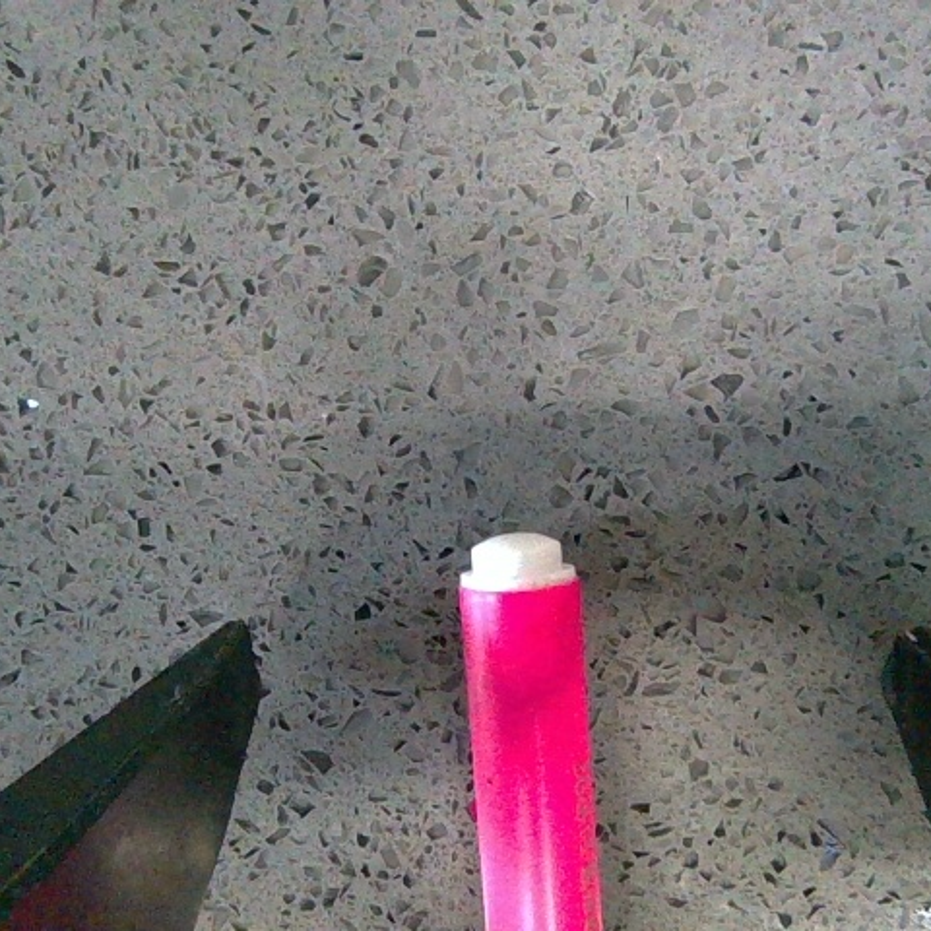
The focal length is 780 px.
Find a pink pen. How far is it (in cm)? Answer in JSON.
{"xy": [518, 592], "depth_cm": 9.4}
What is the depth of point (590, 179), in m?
0.107
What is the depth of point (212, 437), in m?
0.111
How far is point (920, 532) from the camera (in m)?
0.103
